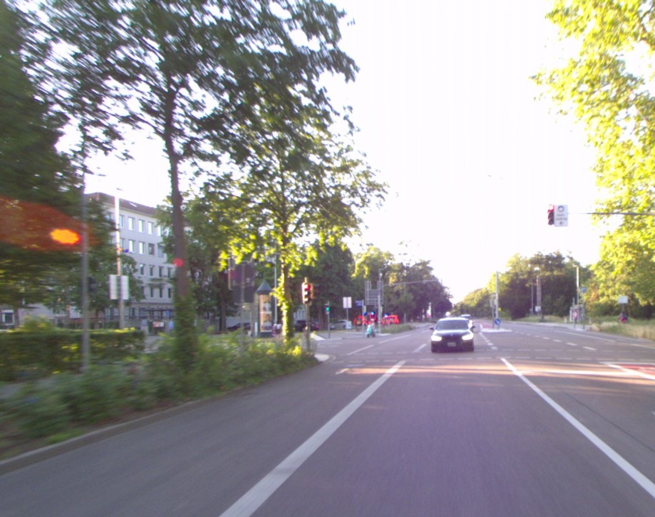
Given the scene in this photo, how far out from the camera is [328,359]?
20639 mm

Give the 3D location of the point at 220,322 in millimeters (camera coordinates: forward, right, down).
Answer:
(76625, -15069, 9936)

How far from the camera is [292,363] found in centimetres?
1458

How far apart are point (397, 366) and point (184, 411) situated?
26.9ft

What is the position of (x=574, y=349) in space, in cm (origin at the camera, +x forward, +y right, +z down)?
(1975, 1126, 403)

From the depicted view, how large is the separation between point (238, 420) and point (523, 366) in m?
8.86

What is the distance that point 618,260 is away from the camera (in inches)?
1023

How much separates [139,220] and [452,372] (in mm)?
72227

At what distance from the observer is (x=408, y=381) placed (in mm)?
12079

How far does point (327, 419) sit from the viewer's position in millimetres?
8070

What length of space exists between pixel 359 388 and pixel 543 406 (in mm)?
4876

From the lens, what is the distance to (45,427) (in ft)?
23.4

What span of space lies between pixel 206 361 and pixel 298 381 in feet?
11.2

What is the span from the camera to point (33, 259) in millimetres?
16622

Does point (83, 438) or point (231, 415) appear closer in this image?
point (83, 438)

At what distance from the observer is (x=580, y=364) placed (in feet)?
45.0

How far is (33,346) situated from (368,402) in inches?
402

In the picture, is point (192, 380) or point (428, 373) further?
point (428, 373)

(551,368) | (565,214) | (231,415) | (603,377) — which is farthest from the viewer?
(565,214)

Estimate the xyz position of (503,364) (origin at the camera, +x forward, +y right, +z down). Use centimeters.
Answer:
(1419, 560, 335)

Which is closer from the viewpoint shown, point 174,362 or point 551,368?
point 174,362

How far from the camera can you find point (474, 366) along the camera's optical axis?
14286mm

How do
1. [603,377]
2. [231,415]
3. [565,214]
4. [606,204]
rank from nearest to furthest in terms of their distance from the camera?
[231,415], [603,377], [565,214], [606,204]
